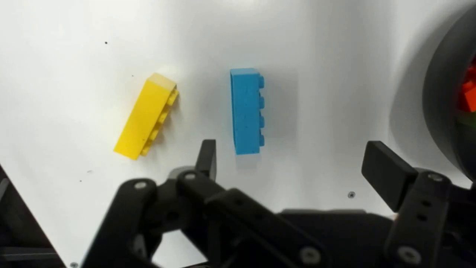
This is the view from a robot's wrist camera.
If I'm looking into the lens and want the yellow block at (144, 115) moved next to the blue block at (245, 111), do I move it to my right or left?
left
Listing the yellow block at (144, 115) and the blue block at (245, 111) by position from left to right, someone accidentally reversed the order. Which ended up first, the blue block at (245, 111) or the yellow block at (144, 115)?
the blue block
